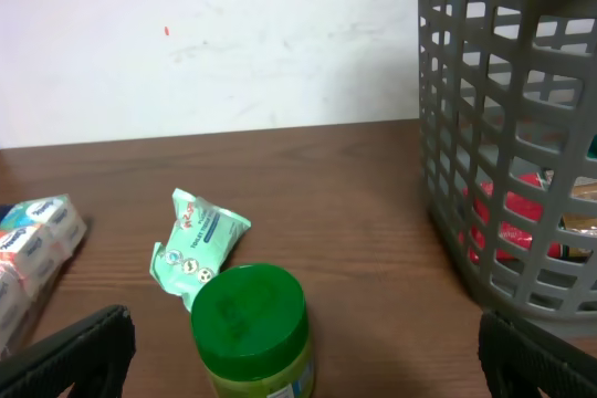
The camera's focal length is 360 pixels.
> Along the gripper's forward direction, how far do the fingertips have left to the green-lidded jar located at x=250, y=315? I need it in meters. Leave out the unit.
0.081
> State the distance between the gripper fingertips and the mint-green sachet located at x=197, y=244. I need it in meters. Leave out the unit.
0.238
> Relative to the gripper, how far over to the left or right is the green-lidded jar located at x=250, y=315? I need it in meters. Leave out the unit. Positive means right.
-0.029
